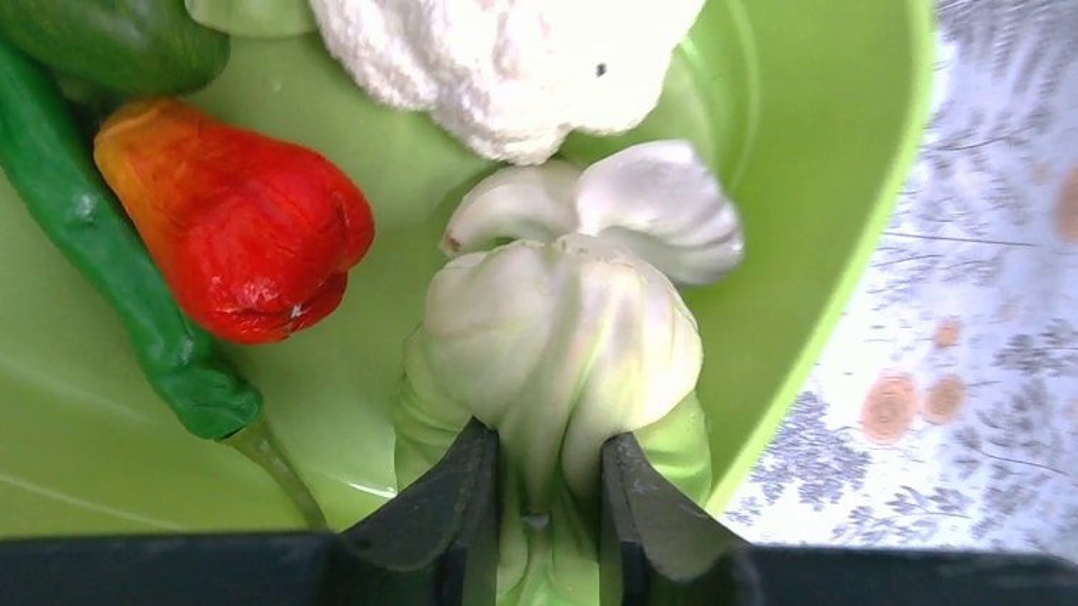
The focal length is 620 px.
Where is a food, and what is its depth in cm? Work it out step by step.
Pixel: (250, 214)
Edges: (153, 254), (320, 155)
Apparent size = √((320 - 153)² + (254 - 155)²) = 194 px
Physical size ≈ 5.1 cm
Depth = focal length · physical size / apparent size = 620 · 5.1 / 194 = 16.3 cm
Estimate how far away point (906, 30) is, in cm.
19.4
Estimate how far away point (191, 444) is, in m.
0.20
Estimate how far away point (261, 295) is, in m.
0.16
